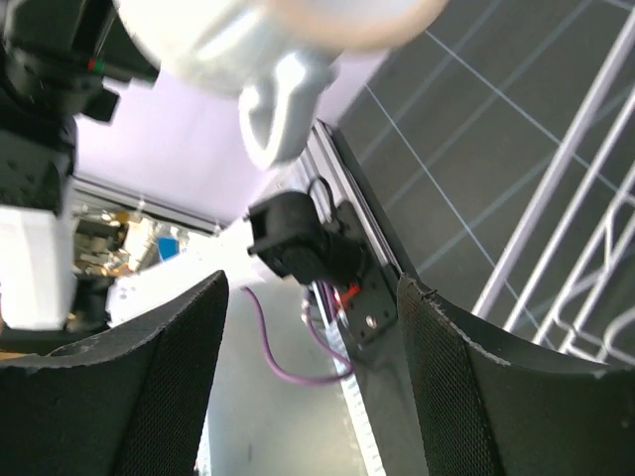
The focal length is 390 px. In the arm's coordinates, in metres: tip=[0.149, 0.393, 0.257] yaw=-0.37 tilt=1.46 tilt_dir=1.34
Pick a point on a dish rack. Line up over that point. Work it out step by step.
Dish rack: pixel (582, 342)
Going straight down, the gripper lands at: (567, 366)
Gap right in the image ≈ 0.014 m
Gap up in the image ≈ 0.015 m
Image right, in the arm's axes = (cos(yaw), sin(yaw)) = (cos(-0.37), sin(-0.37)) = (0.932, -0.362)
Image up, in the arm's axes = (-sin(yaw), cos(yaw)) = (0.362, 0.932)
Move = gap right × image right + gap up × image up = 0.014 × (0.932, -0.362) + 0.015 × (0.362, 0.932) = (0.018, 0.009) m
Goal = tip + move = (0.149, 0.393) + (0.018, 0.009) = (0.167, 0.402) m
Length of the move = √(0.018² + 0.009²) = 0.02012 m
Lined up to begin with (within 0.02 m)? 0.02012 ≥ 0.02, so no
